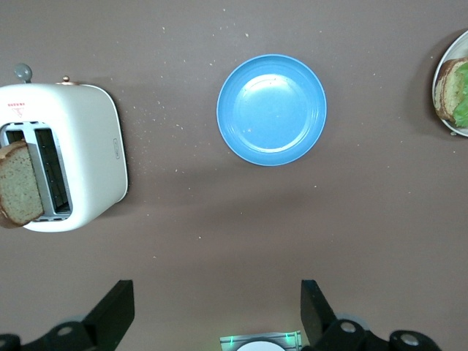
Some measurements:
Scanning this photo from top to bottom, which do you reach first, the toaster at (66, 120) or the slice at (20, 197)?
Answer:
The toaster.
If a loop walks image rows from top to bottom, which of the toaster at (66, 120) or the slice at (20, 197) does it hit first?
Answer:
The toaster.
